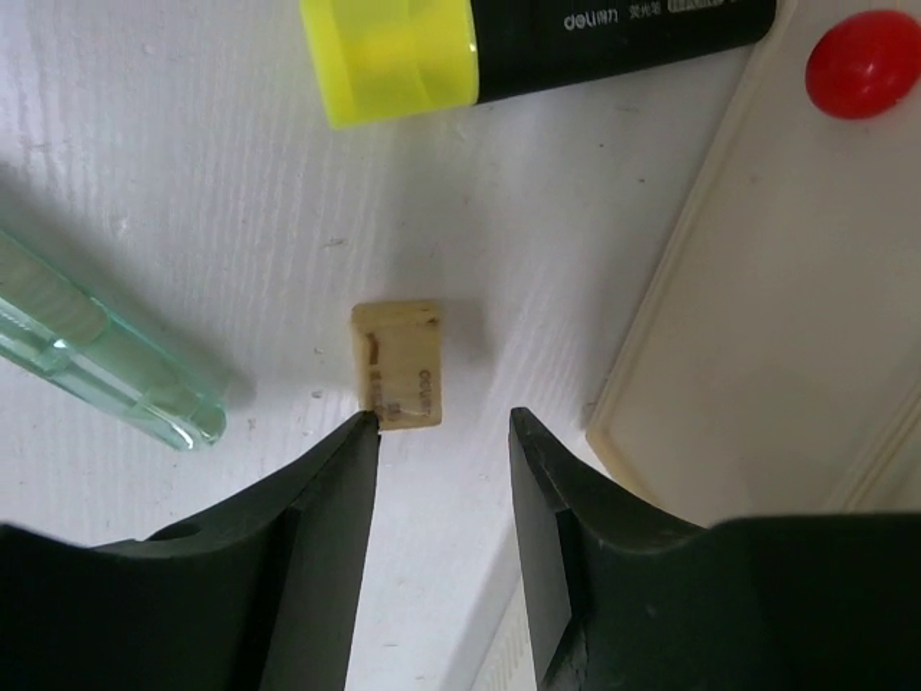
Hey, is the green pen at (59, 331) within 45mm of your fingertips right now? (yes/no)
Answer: no
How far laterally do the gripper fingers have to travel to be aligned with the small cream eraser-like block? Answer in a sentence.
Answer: The side offset from the fingertips to the small cream eraser-like block works out to 12mm left.
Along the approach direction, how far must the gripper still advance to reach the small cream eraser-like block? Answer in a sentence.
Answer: In the gripper's forward direction, the gap from the tips to the small cream eraser-like block measures 15mm.
